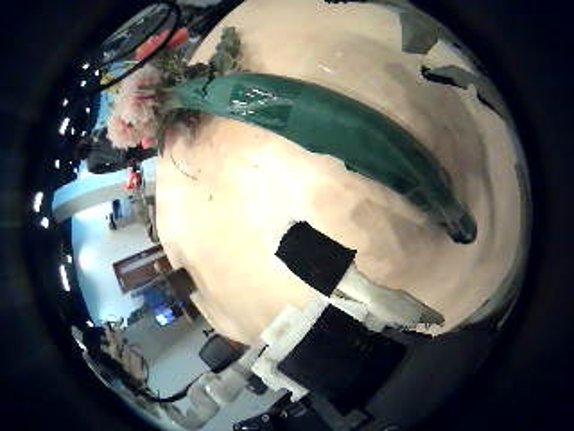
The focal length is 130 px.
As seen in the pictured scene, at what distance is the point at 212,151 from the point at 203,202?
0.095 m

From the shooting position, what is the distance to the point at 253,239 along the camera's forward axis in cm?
17.9

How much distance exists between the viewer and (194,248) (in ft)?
1.026

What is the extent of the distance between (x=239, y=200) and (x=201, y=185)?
103 mm

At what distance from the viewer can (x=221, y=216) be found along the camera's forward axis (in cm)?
20.6

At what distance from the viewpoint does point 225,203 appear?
193mm

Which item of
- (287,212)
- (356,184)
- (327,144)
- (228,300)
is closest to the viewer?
(327,144)

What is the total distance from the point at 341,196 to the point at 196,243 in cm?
33.7

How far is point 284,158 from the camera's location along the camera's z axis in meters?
0.129

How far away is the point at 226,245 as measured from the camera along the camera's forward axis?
0.718 ft

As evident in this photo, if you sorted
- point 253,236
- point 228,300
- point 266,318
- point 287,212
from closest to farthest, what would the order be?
point 287,212, point 253,236, point 266,318, point 228,300

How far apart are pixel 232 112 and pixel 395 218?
14.8 centimetres

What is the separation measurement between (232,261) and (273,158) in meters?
0.187

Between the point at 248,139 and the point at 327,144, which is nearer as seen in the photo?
the point at 327,144

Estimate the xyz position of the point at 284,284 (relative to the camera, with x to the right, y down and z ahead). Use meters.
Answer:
(0.001, 0.099, 0.172)

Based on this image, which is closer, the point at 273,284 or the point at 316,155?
the point at 316,155

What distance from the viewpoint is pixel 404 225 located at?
3.43 inches

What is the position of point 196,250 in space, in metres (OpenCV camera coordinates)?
(-0.227, 0.100, 0.309)

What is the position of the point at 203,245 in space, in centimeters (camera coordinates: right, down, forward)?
(-18.0, 7.4, 27.3)

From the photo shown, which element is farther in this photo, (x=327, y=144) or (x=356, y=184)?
(x=356, y=184)

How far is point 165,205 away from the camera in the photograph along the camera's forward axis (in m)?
0.392

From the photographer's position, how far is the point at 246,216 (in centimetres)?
17.5

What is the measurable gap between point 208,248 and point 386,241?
30.2cm
